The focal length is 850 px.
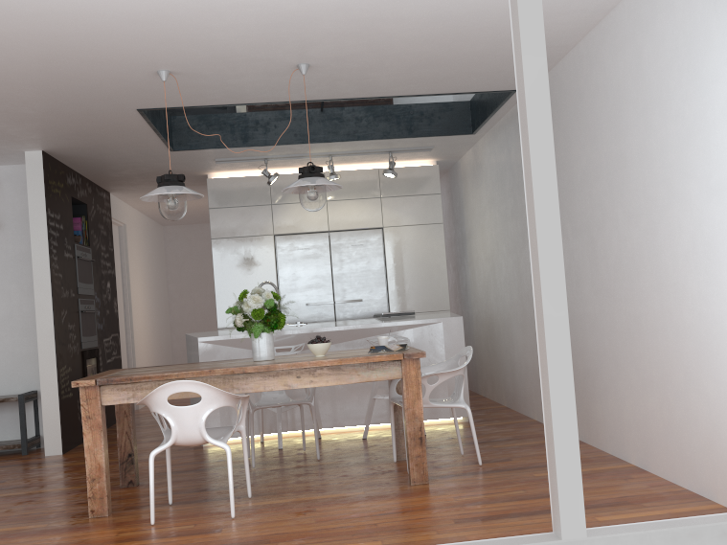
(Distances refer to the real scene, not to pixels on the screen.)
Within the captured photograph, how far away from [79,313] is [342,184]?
9.40ft

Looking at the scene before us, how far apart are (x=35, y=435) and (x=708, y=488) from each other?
5.81 metres

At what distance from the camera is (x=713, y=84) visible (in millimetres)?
3537

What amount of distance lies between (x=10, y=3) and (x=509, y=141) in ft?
13.5

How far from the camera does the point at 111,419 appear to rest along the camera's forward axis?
8811mm

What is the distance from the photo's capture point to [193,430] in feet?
14.2

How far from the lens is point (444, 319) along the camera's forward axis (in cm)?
690

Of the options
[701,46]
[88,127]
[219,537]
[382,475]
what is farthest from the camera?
[88,127]

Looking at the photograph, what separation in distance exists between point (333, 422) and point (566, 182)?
8.99 ft

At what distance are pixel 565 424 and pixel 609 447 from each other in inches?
96.6

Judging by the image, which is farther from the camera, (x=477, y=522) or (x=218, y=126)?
(x=218, y=126)

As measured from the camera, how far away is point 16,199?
25.0ft

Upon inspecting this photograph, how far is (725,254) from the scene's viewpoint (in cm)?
353

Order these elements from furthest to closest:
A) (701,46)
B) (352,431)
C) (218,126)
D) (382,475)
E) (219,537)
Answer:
1. (218,126)
2. (352,431)
3. (382,475)
4. (219,537)
5. (701,46)

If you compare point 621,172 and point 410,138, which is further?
point 410,138

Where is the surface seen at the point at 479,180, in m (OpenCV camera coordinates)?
(1.12, -0.89, 8.17)

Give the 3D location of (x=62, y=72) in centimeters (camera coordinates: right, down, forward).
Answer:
(-175, -116, 503)

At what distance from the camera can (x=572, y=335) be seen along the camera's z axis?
5.66m

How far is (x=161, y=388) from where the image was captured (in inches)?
168

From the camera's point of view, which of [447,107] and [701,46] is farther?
[447,107]

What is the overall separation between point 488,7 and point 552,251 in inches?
79.5

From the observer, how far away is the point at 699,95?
3662 mm

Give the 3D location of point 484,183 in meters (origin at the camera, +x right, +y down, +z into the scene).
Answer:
(1.14, -0.84, 7.98)
